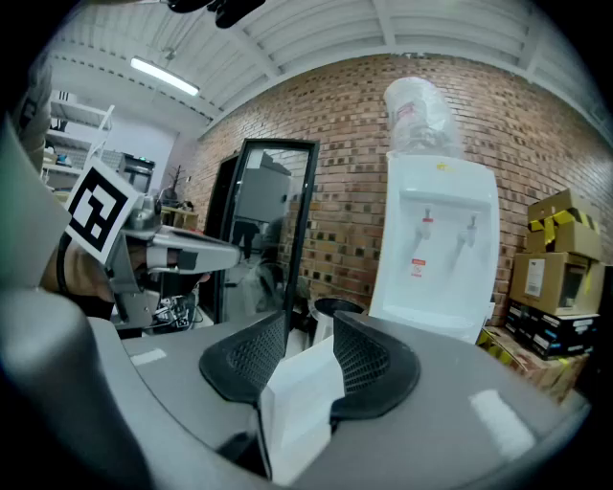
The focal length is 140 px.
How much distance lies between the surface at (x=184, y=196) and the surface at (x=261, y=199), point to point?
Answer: 287.7 centimetres
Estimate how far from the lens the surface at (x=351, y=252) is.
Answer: 75.3 centimetres, roughly.
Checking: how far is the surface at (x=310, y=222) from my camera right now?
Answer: Close to 88.1 centimetres.
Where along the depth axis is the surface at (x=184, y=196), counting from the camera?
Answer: Estimated at 226.7 centimetres.
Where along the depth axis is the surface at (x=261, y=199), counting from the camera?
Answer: It's about 61.8 centimetres away.
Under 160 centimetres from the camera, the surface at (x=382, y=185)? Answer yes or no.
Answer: yes
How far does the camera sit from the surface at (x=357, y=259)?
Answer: About 73.3 centimetres.
